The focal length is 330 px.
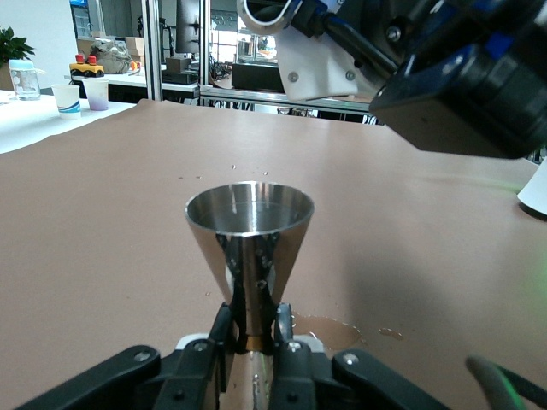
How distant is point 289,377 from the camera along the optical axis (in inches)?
3.78

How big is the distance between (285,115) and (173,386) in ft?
3.758

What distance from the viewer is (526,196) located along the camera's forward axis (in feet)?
1.915

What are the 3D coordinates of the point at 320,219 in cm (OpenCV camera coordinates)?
(6.3, 1.5, 47.8)

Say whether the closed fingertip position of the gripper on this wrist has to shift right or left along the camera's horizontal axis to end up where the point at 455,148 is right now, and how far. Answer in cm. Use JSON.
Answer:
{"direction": "right", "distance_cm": 9.0}

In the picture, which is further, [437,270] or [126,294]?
[437,270]

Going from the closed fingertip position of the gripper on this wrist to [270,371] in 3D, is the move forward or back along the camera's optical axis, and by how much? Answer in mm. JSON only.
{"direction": "back", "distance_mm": 32}

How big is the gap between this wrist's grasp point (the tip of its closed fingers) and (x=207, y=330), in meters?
0.128

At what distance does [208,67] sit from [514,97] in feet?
6.092

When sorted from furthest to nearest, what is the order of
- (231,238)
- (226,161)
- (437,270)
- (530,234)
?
(226,161) → (530,234) → (437,270) → (231,238)

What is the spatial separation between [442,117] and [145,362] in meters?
0.142

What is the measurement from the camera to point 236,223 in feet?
0.454

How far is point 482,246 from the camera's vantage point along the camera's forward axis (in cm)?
44.7

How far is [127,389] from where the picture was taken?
0.103 meters

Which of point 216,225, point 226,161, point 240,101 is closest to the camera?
point 216,225

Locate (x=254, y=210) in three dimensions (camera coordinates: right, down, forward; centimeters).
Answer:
(-0.9, 0.1, 14.0)

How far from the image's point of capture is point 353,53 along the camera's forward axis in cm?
21.4

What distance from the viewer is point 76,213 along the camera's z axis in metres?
0.432

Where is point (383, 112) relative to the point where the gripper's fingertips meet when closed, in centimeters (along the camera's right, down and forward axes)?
(6.6, -11.2, 0.7)

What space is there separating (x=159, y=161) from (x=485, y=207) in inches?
23.70

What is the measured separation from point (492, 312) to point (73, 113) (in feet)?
3.404

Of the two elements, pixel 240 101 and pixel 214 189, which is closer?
pixel 214 189

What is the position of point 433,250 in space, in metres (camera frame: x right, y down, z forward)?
(0.203, 0.054, 0.426)

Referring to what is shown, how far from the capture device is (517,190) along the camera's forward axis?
2.193ft

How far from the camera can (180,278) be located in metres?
0.333

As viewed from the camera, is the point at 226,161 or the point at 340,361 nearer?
the point at 340,361

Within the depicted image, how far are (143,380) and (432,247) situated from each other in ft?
1.347
